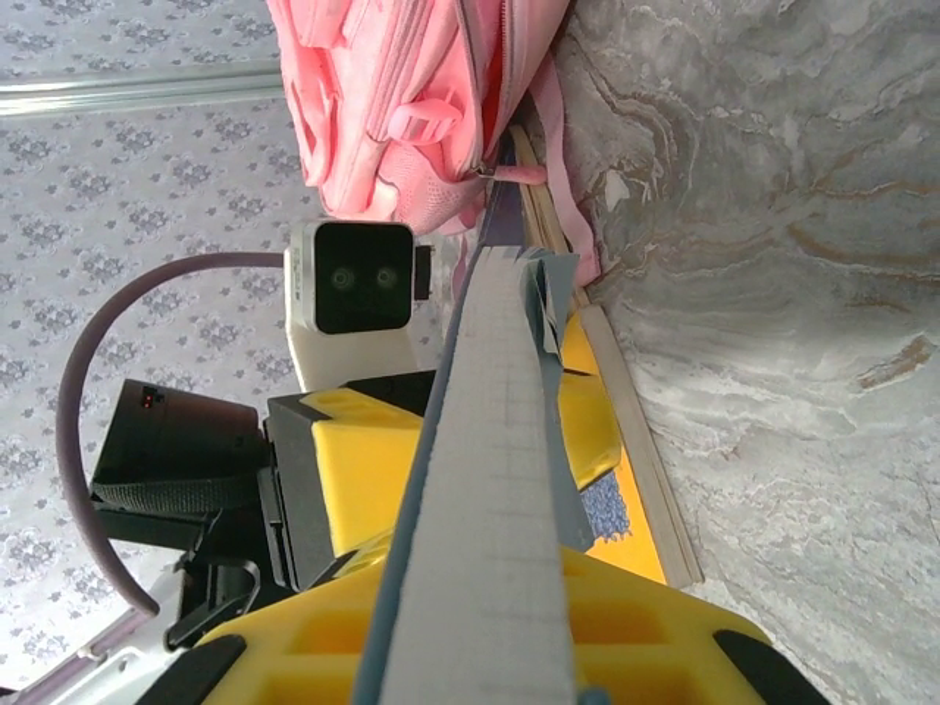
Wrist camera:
how far do the fingers have to go forward to get to the pink strap at (547, 88)
(Unit: inches) Return JSON. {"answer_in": 10.5}
In which lateral direction, left or right, does the pink strap at (547, 88) sit relative to the gripper? Return JSON. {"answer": "right"}
In the gripper's frame, where vertically is the pink strap at (547, 88) compared with the gripper's line of pointing, in inches? Return JSON. Use signs: + is down. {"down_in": -2.7}
